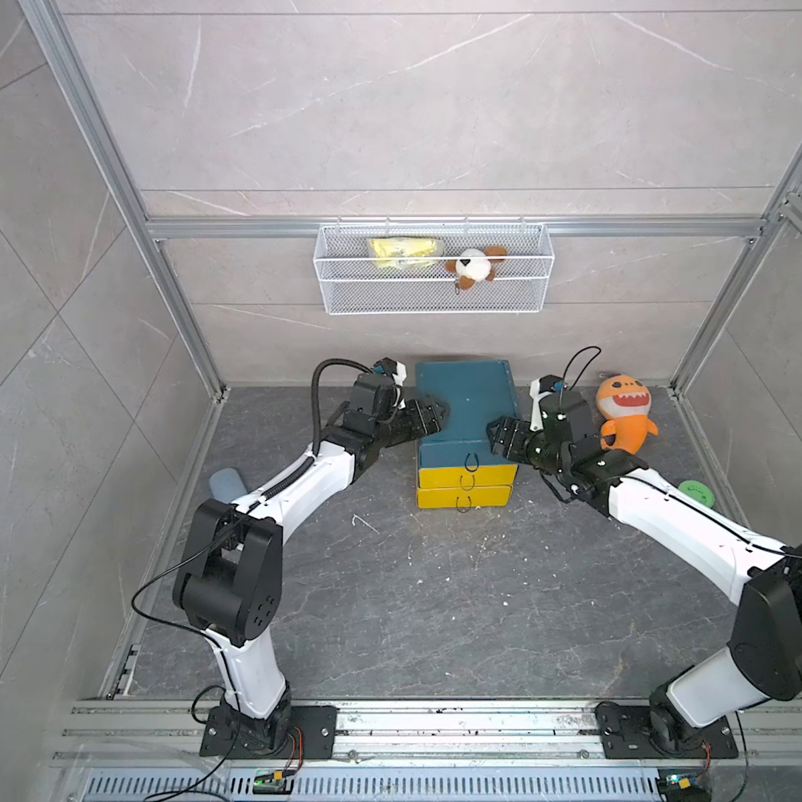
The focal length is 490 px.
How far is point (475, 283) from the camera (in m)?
0.880
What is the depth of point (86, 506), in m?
0.812
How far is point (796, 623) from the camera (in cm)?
43.8
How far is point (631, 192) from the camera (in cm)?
90.1
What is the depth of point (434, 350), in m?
1.174
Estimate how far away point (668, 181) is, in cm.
89.0
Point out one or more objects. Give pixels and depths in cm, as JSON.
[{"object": "yellow item in basket", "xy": [387, 253], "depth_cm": 85.5}, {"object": "brown white plush dog", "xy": [472, 266], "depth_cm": 86.5}]
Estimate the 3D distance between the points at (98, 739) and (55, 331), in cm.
62.8
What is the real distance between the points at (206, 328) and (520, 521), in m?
0.838
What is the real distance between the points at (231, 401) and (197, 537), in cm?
76.9
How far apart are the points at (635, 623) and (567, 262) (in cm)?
70.8
